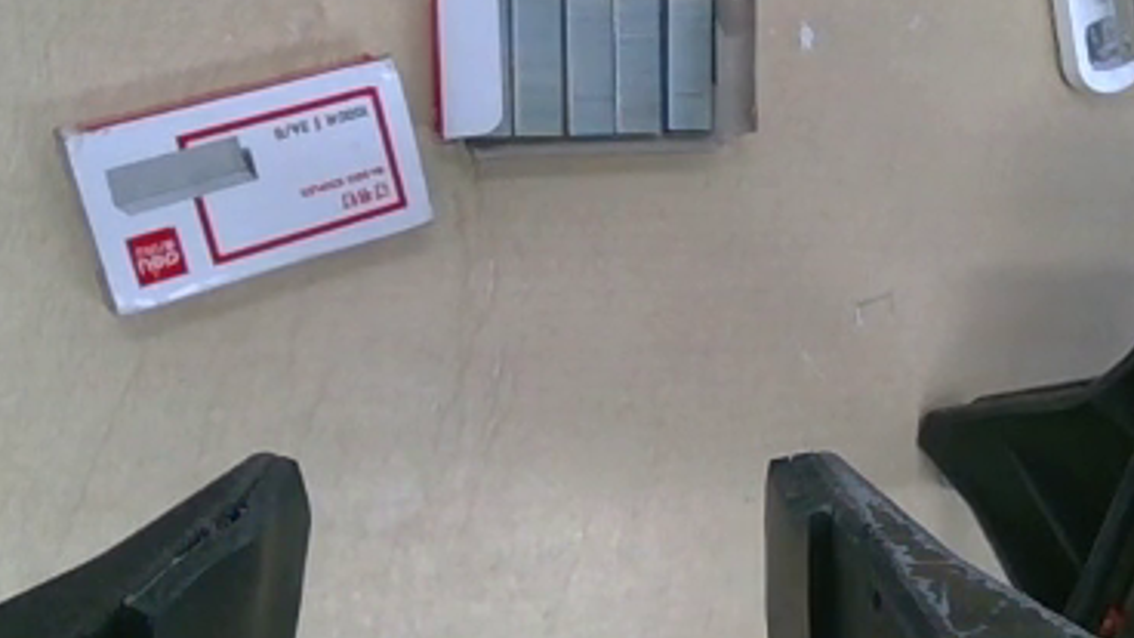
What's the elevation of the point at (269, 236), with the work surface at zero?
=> 16 millimetres
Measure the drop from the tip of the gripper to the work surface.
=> 156 millimetres
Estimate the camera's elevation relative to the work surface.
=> 287 millimetres
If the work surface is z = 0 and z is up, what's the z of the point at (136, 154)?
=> 16 millimetres
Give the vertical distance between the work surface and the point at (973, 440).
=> 28 millimetres
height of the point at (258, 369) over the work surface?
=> 0 millimetres
